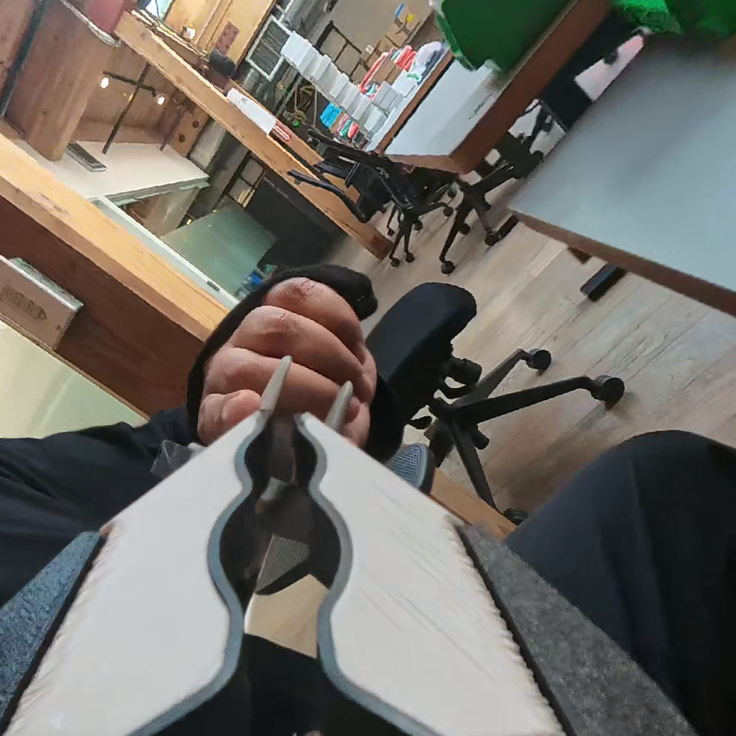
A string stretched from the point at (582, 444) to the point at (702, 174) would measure 45.1 inches.
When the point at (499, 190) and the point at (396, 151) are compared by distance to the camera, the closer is the point at (396, 151).
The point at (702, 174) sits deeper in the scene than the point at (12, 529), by 4.2 inches.
